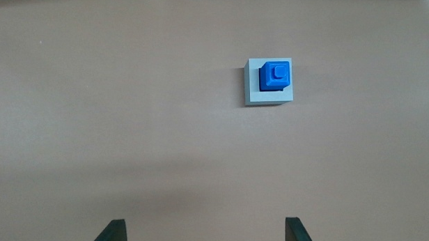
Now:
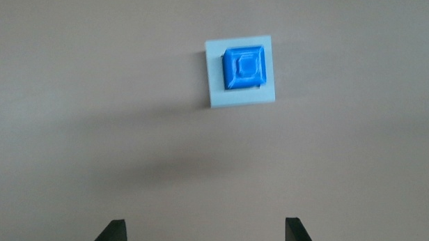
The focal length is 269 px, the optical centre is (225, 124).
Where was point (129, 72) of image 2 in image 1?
[189, 78]
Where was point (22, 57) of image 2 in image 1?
[117, 62]
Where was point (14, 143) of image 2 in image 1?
[102, 122]
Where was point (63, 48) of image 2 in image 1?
[146, 58]
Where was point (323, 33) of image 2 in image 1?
[324, 61]
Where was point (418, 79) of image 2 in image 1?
[390, 97]
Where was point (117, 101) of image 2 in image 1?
[179, 97]
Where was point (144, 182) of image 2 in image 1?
[192, 158]
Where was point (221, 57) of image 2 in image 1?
[258, 69]
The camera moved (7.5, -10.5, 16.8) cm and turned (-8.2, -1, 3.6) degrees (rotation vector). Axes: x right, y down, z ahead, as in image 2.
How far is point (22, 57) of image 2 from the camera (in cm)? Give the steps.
Same point in image 1: (117, 62)
Lens distortion: small
Corrected for the turn = (117, 62) rotated by (8.2, 1, -3.6) degrees = (113, 28)
Shift in x = 113 - 22 = 91 px
Pixels from centre = 113 - 225 = -112 px
Depth = (focal length · move right - pixels from centre · move ahead) / shift = (269 · 7.5 - (-112) · 16.8) / 91 = (2017.5 - (-1881.6)) / 91 = 3899.1 / 91 = 42.8 cm
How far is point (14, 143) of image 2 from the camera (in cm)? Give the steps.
Same point in image 1: (102, 122)
Lens distortion: small
Corrected for the turn = (102, 122) rotated by (8.2, 1, -3.6) degrees = (105, 91)
Shift in x = 105 - 14 = 91 px
Pixels from centre = 105 - 225 = -120 px
Depth = (focal length · move right - pixels from centre · move ahead) / shift = (269 · 7.5 - (-120) · 16.8) / 91 = (2017.5 - (-2016)) / 91 = 4033.5 / 91 = 44.3 cm
